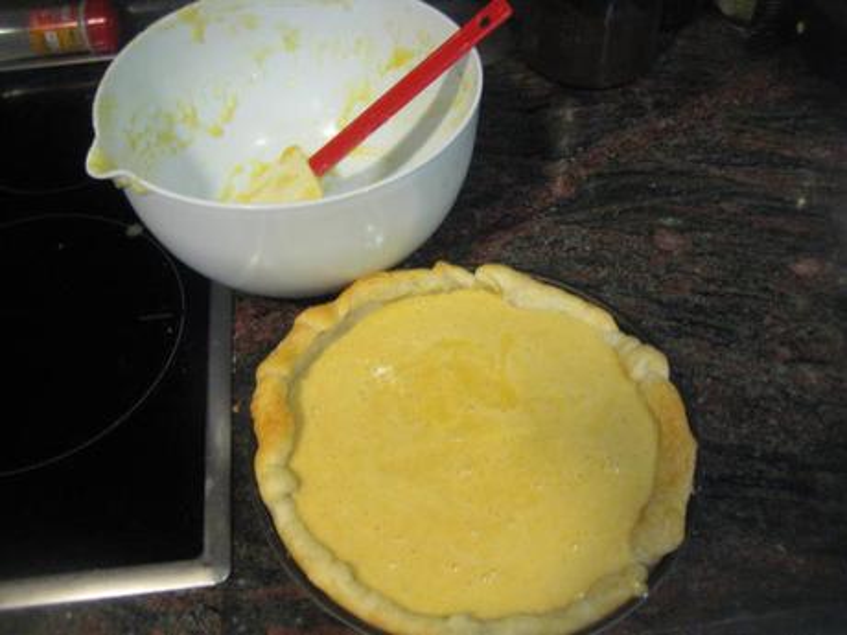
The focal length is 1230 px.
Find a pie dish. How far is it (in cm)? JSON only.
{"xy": [470, 455], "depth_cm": 67.8}
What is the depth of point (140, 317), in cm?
78.6
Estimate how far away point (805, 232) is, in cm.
82.6
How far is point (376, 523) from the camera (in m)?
0.66
